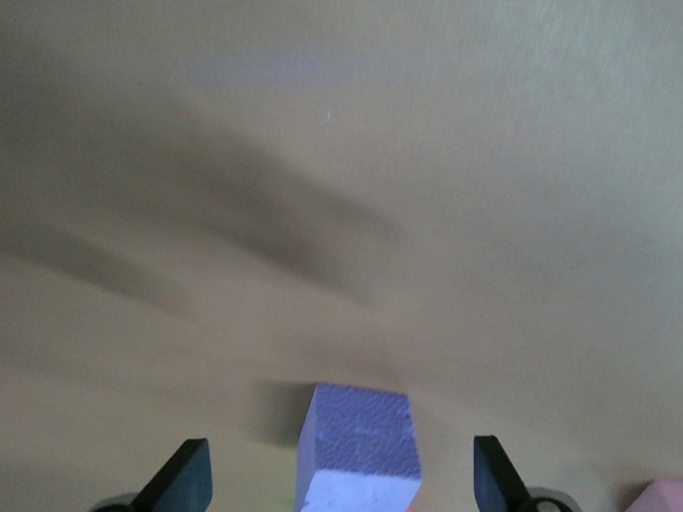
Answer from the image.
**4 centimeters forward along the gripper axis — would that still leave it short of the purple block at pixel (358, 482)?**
Yes.

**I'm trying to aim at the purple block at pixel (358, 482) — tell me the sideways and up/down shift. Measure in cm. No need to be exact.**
0 centimeters right, 6 centimeters down.

